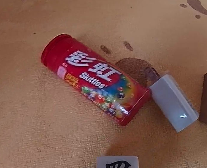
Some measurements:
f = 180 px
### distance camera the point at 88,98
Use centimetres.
14.0 centimetres.

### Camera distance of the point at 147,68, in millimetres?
176 millimetres.

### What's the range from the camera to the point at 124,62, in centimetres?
17.6 centimetres.

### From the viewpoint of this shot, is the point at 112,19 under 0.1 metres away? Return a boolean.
False

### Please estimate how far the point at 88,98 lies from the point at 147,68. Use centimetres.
6.9 centimetres.

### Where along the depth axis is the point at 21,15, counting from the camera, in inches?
7.9 inches.

